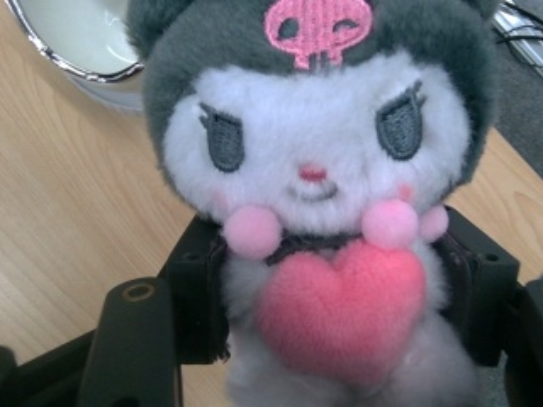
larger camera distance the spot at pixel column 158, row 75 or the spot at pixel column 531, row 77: The spot at pixel column 531, row 77
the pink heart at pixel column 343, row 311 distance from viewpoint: 64 mm
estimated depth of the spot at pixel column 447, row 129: 66 mm
